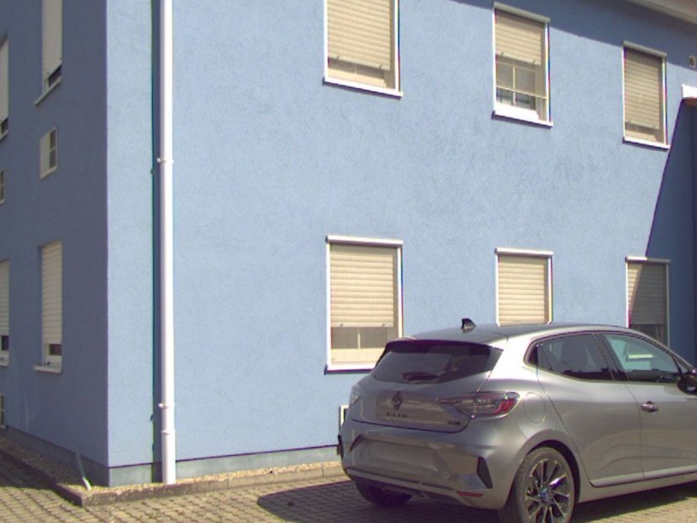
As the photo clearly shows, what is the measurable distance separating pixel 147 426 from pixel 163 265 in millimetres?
1348

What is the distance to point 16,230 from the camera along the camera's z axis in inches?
371

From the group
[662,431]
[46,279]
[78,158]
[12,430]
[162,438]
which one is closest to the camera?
[662,431]

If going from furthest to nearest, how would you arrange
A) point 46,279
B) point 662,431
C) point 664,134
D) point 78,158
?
point 664,134
point 46,279
point 78,158
point 662,431

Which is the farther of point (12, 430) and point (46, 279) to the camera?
point (12, 430)

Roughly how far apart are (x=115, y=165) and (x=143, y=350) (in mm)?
1531

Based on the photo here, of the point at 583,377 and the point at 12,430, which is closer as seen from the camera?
the point at 583,377

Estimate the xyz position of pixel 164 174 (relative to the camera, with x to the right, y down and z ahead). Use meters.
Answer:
(-1.61, -0.72, 7.02)

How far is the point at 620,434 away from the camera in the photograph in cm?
585

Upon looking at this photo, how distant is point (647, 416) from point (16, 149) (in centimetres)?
743

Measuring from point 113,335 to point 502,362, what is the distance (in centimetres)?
327

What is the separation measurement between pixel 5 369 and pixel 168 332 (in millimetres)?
4154

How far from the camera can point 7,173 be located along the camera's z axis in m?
9.87

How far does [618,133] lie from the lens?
10.8m

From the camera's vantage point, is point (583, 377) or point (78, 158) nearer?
point (583, 377)

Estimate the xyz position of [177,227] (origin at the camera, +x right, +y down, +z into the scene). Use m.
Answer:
(-1.52, -0.28, 7.13)

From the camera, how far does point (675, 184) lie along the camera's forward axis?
11505mm

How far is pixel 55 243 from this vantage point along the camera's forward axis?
8.25 meters

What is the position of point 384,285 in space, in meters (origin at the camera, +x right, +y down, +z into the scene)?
(0.37, 0.25, 8.48)

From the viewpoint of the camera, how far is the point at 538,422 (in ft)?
17.4

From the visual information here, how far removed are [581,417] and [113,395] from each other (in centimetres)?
372

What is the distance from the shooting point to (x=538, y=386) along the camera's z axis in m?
5.60

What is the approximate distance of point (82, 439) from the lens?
7.25 meters
